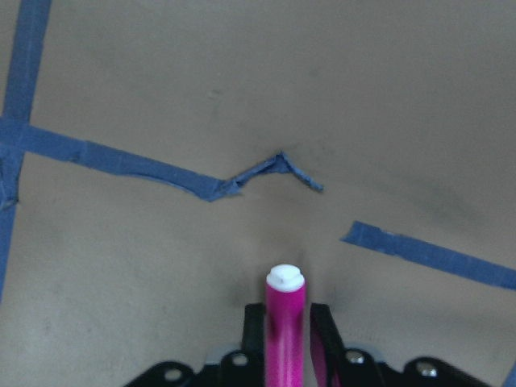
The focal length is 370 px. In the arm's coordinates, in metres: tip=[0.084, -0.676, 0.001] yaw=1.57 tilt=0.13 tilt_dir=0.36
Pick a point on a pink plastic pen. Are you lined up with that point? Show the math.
Pink plastic pen: at (286, 355)
Going straight down, the gripper lands at: (287, 331)
Gap right in the picture ≈ -0.002 m
Gap up in the picture ≈ -0.001 m
Picture right, in the arm's axes = (cos(yaw), sin(yaw)) = (cos(1.57), sin(1.57)) = (0.001, 1.000)
Picture up, in the arm's axes = (-sin(yaw), cos(yaw)) = (-1.000, 0.001)
Move = gap right × picture right + gap up × picture up = -0.002 × (0.001, 1.000) + (-0.001) × (-1.000, 0.001) = (0.001, -0.002) m
Target = tip + move = (0.084, -0.676) + (0.001, -0.002) = (0.085, -0.678) m
Distance to move = √(0.001² + (-0.002)²) = 0.002 m
Lined up (within 0.02 m)? 0.002 < 0.02, so yes
